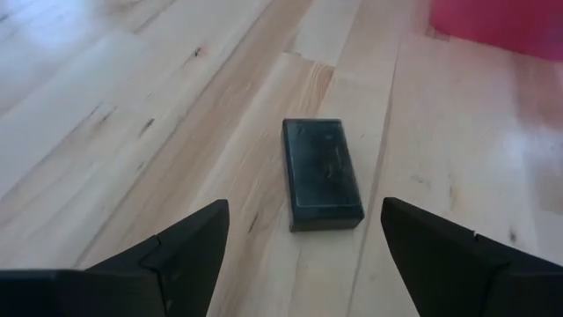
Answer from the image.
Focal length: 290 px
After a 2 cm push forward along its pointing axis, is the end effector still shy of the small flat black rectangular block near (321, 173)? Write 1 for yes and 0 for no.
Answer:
1
